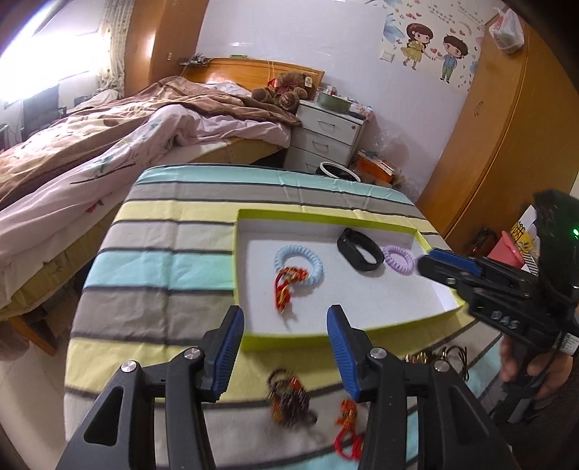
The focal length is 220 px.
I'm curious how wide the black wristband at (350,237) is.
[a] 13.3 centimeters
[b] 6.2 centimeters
[b]
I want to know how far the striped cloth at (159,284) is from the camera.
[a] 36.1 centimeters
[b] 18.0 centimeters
[b]
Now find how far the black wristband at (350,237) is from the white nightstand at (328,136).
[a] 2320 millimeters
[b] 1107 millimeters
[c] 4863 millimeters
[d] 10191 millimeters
[b]
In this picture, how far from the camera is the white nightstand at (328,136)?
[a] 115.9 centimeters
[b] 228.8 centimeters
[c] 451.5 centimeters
[a]
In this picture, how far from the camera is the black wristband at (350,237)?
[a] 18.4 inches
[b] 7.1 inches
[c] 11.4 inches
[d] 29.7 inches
[c]
